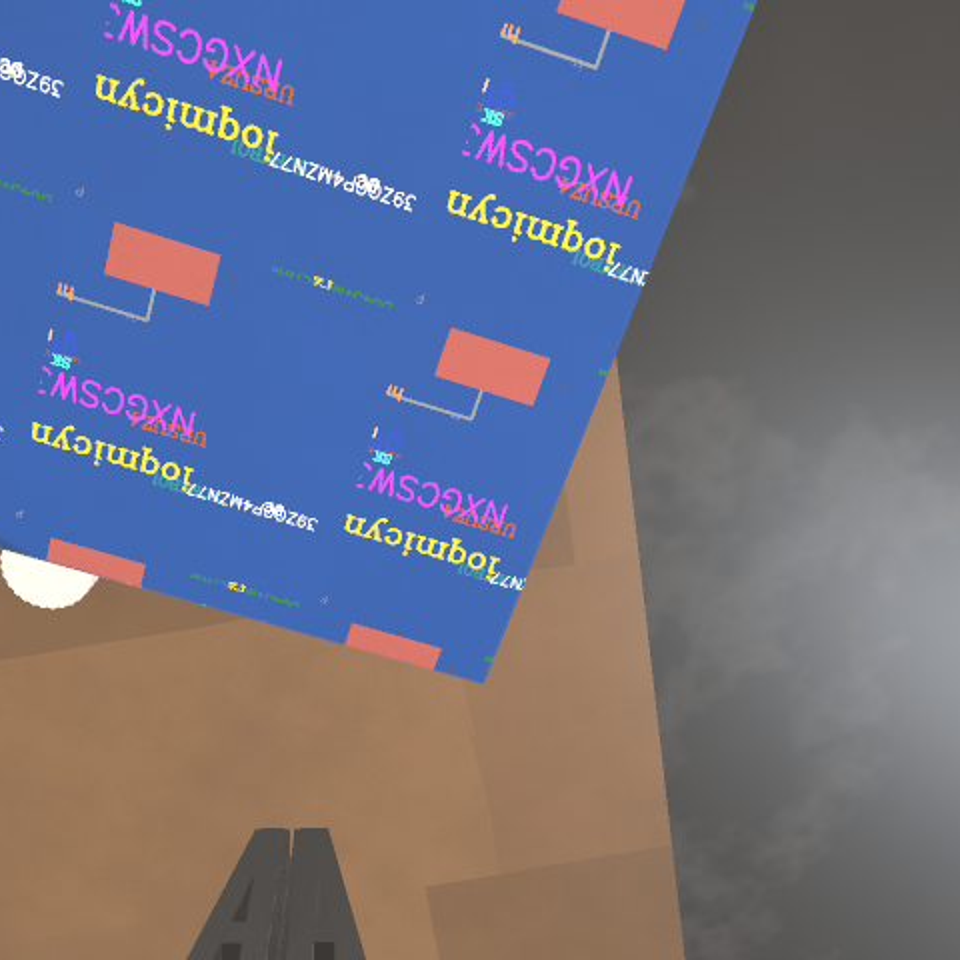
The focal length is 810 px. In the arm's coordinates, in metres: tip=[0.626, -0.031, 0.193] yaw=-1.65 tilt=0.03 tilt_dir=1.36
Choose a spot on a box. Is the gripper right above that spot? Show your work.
Box: at (207, 281)
Going straight down, the gripper lands at: (334, 562)
Gap right in the picture ≈ -0.014 m
Gap up in the picture ≈ 0.081 m
Picture right, in the arm's axes = (cos(yaw), sin(yaw)) = (cos(-1.65), sin(-1.65)) = (-0.079, -0.997)
Picture up, in the arm's axes = (-sin(yaw), cos(yaw)) = (0.997, -0.079)
Move = gap right × picture right + gap up × picture up = -0.014 × (-0.079, -0.997) + 0.081 × (0.997, -0.079) = (0.082, 0.008) m
Goal = tip + move = (0.626, -0.031) + (0.082, 0.008) = (0.708, -0.023) m
Distance to move = √(0.082² + 0.008²) = 0.082 m
Lined up (within 0.02 m)? 0.082 ≥ 0.02, so no
